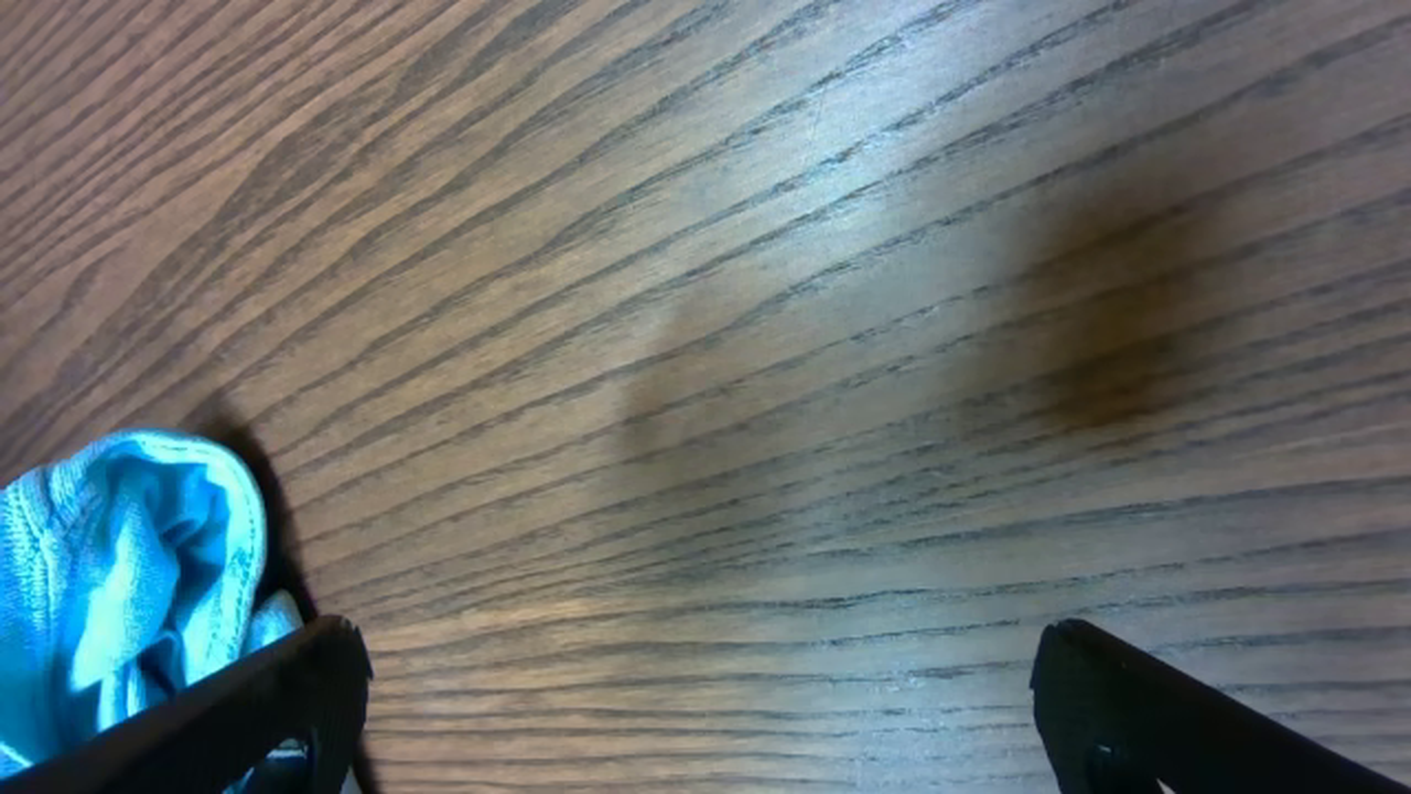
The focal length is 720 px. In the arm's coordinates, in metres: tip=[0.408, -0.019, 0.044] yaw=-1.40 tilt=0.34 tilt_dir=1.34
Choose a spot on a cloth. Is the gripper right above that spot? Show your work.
Cloth: pixel (135, 519)
Spot straight below the gripper: (781, 495)
Error right in the image ≈ -0.162 m
Error up in the image ≈ -0.023 m
Image right, in the arm's axes = (cos(yaw), sin(yaw)) = (cos(-1.40), sin(-1.40)) = (0.170, -0.985)
Image up, in the arm's axes = (-sin(yaw), cos(yaw)) = (0.985, 0.170)
Move = error right * image right + error up * image up = -0.162 * (0.170, -0.985) + (-0.023) * (0.985, 0.170) = (-0.050, 0.156) m
Goal = tip + move = (0.408, -0.019) + (-0.050, 0.156) = (0.358, 0.137) m
Distance to move = sqrt((-0.050)^2 + 0.156^2) = 0.164 m
Lined up (within 0.02 m)? 0.164 >= 0.02, so no
